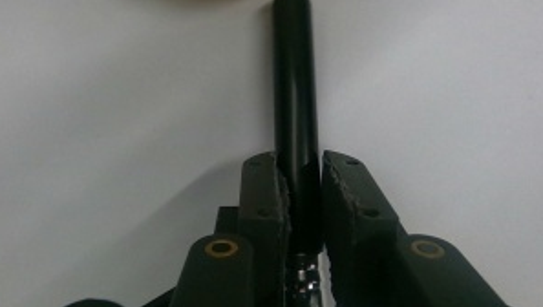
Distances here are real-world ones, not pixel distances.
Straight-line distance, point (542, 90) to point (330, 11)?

around 6.8 centimetres

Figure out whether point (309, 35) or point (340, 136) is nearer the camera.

point (309, 35)

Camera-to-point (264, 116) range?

around 11.6 centimetres

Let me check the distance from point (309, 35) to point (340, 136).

around 3.3 centimetres

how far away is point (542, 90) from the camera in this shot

around 12.0 centimetres

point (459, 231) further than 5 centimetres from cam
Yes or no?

yes

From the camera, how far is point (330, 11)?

around 12.3 centimetres

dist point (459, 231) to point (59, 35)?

around 13.1 centimetres

